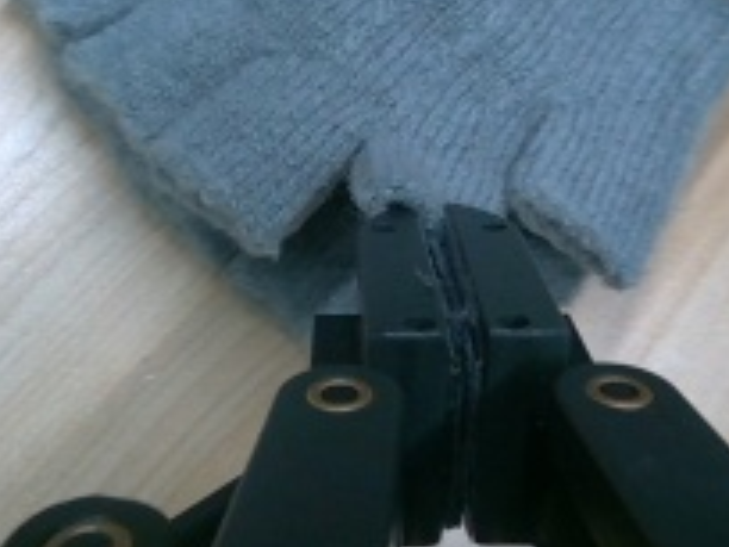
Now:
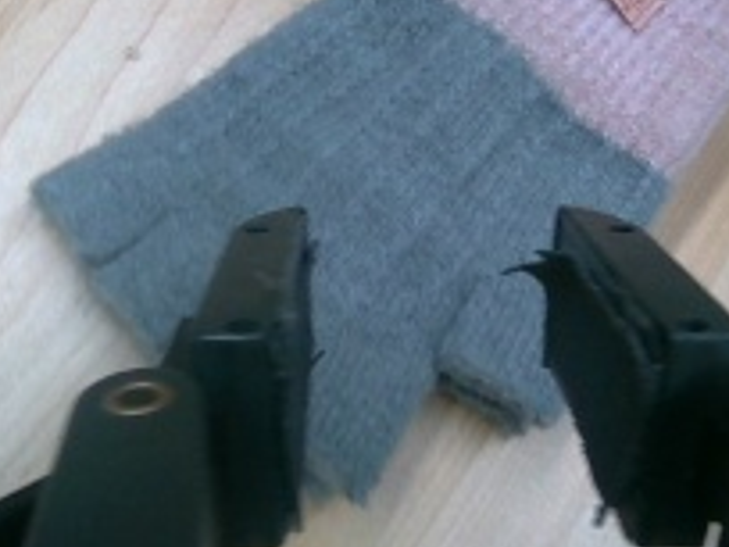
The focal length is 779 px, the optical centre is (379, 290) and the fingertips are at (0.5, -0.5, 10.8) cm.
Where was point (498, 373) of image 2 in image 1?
[579, 215]
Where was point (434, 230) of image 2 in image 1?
[508, 34]
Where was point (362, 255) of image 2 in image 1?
[421, 50]
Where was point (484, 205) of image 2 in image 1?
[561, 19]
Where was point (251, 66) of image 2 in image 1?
out of view
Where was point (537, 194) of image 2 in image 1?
[616, 21]
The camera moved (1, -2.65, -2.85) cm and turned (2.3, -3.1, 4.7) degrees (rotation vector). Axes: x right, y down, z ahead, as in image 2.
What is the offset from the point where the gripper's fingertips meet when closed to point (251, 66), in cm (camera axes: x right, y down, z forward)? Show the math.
In image 1: out of view, so can't triangulate
Depth by eye ≈ 18.3 cm
Right of the camera = (x − centre x) × depth ÷ focal length = (251 − 379) × 18.3 ÷ 779 = -3.0 cm
Down from the camera = (y − centre y) × depth ÷ focal length = (66 − 290) × 18.3 ÷ 779 = -5.3 cm
Offset = (right, down, depth) − fingertips = (-3.0, -5.3, 18.3) − (0.5, -0.5, 10.8) = (-3.5, -4.8, 7.5) cm
Between the fingers? no
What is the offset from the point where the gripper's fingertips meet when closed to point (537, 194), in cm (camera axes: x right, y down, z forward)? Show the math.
In image 1: (616, 21)
Lens distortion: small
Corrected for the turn = (616, 21) rotated by (-2.3, 3.1, -4.7) degrees = (637, 31)
Parallax in y = 31 − 194 = -163 px
Pixels from centre = 31 − 290 = -259 px
Depth = (focal length × move down − pixels from centre × move ahead) ÷ parallax = (779 × (-2.65) − (-259) × (-2.85)) ÷ (-163) = (-2064.35 − 738.15) ÷ (-163) = -2802.5 ÷ (-163) = 17.2 cm
Right of the camera = (x − centre x) × depth ÷ focal length = (537 − 379) × 17.2 ÷ 779 = 3.5 cm
Down from the camera = (y − centre y) × depth ÷ focal length = (194 − 290) × 17.2 ÷ 779 = -2.1 cm
Offset = (right, down, depth) − fingertips = (3.5, -2.1, 17.2) − (0.5, -0.5, 10.8) = (3.0, -1.6, 6.4) cm
Between the fingers? no
